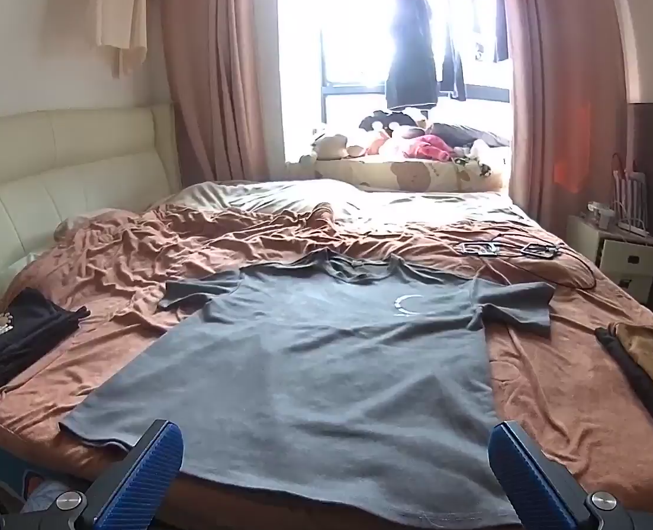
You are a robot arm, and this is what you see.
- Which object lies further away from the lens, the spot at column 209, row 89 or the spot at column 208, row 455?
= spot at column 209, row 89
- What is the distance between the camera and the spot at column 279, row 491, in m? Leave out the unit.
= 0.3
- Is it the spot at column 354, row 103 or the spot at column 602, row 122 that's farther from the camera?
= spot at column 354, row 103
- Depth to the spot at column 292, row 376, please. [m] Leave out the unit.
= 0.5
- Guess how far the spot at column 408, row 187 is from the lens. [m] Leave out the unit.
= 1.9
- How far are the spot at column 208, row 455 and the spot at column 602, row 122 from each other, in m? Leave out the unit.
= 2.3
